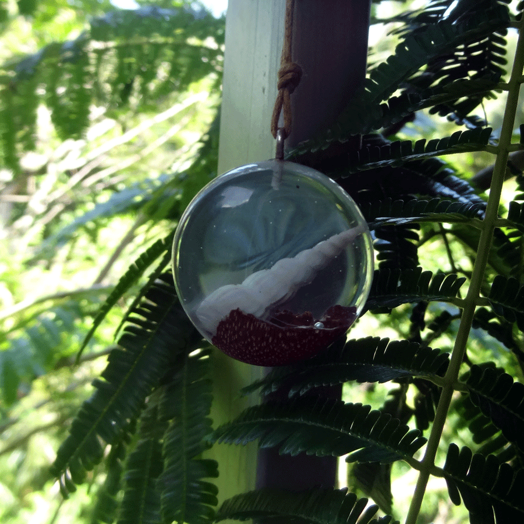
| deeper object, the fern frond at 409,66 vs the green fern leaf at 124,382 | the green fern leaf |
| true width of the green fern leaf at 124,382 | 1.2 cm |
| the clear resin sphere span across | 3.8 cm |
